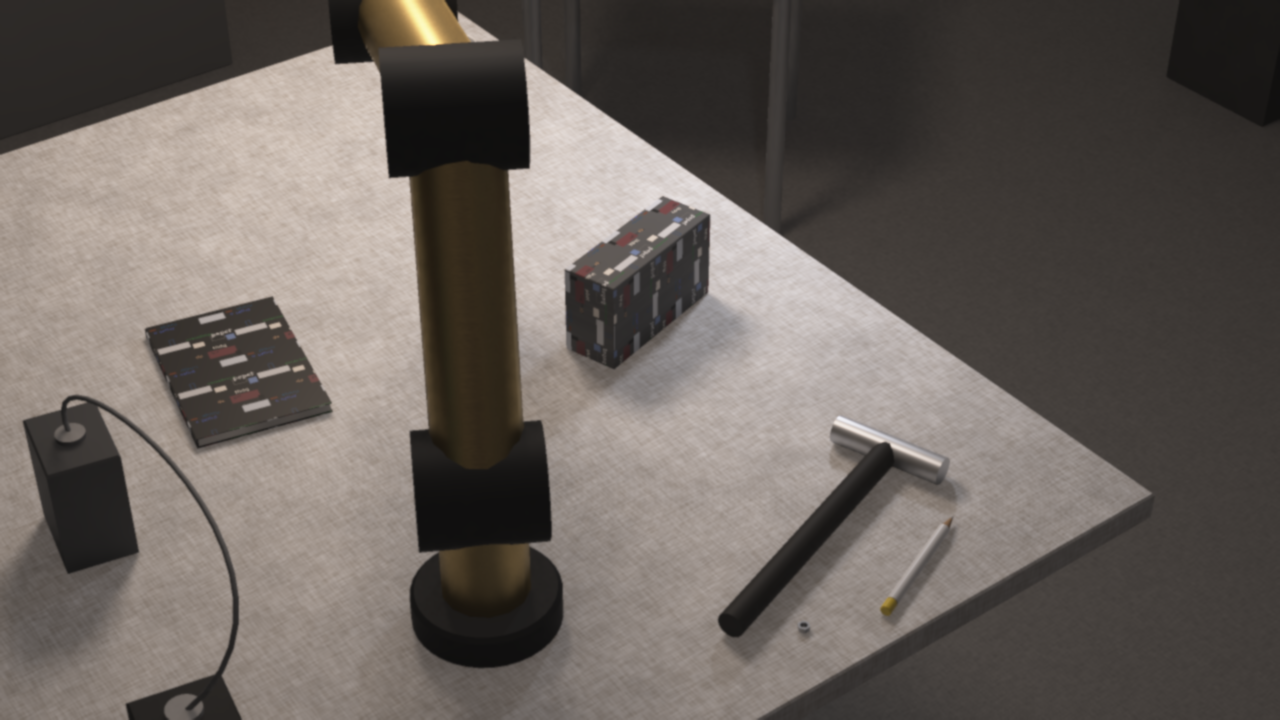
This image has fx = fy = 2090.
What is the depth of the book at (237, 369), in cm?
199.9
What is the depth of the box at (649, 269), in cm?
210.1
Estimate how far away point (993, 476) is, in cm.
190.4
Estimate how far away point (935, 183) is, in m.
3.49
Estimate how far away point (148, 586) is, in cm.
178.6
